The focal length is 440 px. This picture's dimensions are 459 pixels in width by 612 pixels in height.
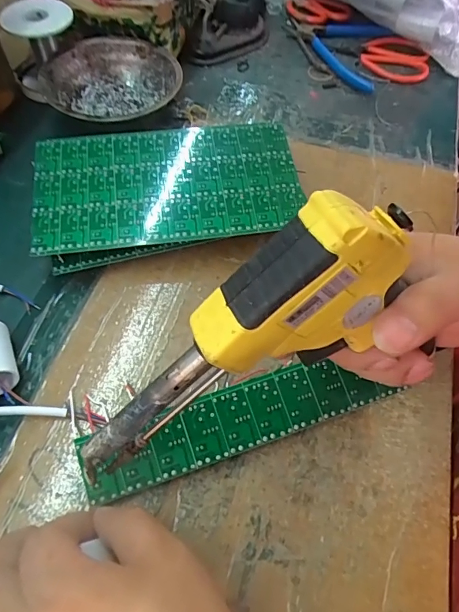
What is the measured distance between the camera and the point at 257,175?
0.352 m

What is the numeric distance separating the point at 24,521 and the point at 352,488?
18.8 centimetres

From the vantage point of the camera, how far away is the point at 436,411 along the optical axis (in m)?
0.290

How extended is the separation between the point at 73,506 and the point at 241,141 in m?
0.293

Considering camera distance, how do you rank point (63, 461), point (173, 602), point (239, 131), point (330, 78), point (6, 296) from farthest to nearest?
1. point (330, 78)
2. point (239, 131)
3. point (6, 296)
4. point (63, 461)
5. point (173, 602)

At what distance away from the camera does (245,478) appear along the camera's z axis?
0.265 meters

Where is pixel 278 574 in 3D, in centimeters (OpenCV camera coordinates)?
(2.7, 14.5, 23.9)

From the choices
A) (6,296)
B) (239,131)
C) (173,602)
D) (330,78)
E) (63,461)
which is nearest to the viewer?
(173,602)

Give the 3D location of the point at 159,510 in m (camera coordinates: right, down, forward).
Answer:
(-0.040, 0.117, 0.254)

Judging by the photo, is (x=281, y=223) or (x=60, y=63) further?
(x=60, y=63)

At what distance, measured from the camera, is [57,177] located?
0.344m

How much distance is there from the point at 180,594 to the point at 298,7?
1.988ft

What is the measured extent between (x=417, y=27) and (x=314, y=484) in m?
0.475

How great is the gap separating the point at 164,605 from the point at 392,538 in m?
0.141

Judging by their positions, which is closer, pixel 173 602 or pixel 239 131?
pixel 173 602

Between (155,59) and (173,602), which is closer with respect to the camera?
(173,602)

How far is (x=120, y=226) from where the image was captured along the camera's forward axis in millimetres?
326

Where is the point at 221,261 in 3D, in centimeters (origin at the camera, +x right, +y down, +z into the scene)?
(-0.6, -3.5, 34.7)

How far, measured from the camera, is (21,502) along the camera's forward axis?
0.829ft

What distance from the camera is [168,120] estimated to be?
1.427ft

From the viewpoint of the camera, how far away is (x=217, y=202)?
0.338 m

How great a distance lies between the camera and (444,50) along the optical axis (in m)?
0.476

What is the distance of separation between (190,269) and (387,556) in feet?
0.742
